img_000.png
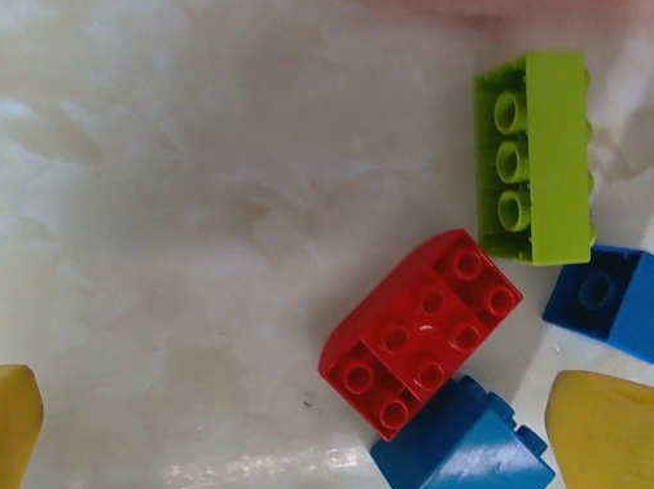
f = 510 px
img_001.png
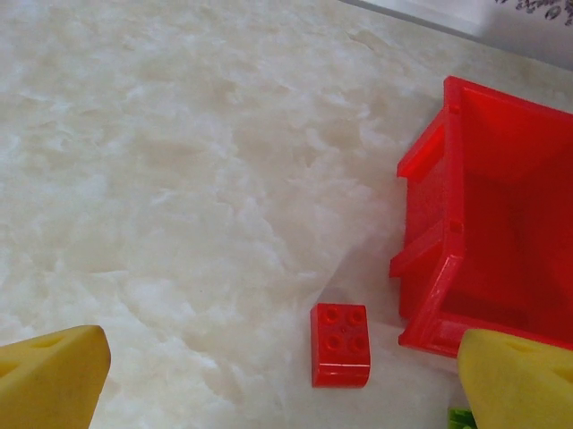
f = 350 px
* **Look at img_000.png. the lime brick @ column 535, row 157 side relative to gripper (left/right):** Right.
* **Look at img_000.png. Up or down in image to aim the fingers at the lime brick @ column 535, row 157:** Up.
